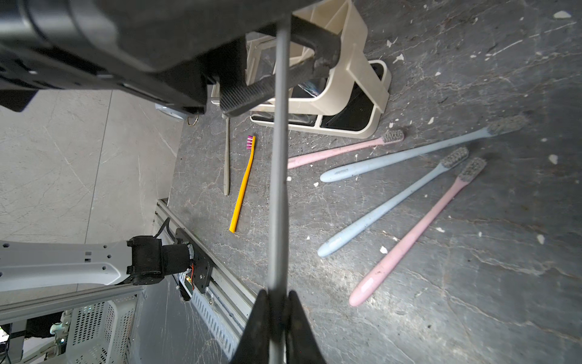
(1) Is the camera closer to point (260, 351) than to point (199, 216)?
A) Yes B) No
Solution: A
(2) Tell me how far into the scene point (443, 226) sits, measured from the camera.
A) 193 millimetres B) 96 millimetres
Solution: A
(3) From the camera, how far is point (519, 58)?
A) 110 millimetres B) 172 millimetres
Solution: B
